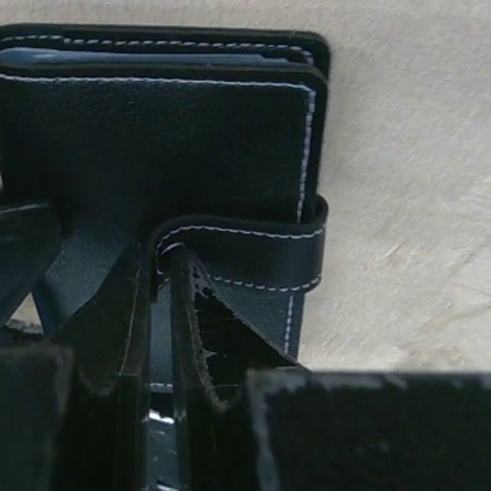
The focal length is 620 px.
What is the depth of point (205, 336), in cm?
8.9
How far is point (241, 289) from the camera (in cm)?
15.4
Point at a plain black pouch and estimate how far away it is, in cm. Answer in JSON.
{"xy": [159, 119], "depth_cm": 13.7}
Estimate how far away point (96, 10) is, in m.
0.130
